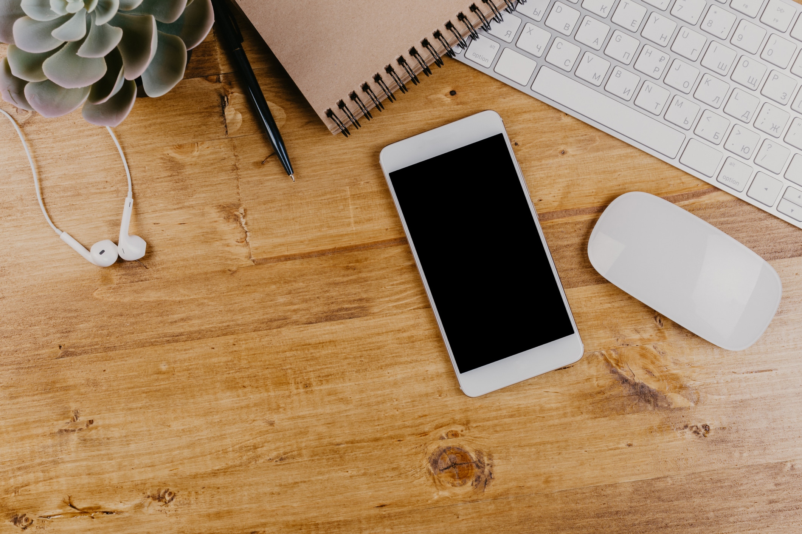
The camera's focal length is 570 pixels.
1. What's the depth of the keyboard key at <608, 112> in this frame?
about 32.0 centimetres
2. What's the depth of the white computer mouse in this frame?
about 31.6 centimetres
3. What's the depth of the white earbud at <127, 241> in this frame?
about 31.4 centimetres
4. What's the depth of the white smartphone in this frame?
about 32.1 centimetres
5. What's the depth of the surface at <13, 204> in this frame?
about 32.6 centimetres
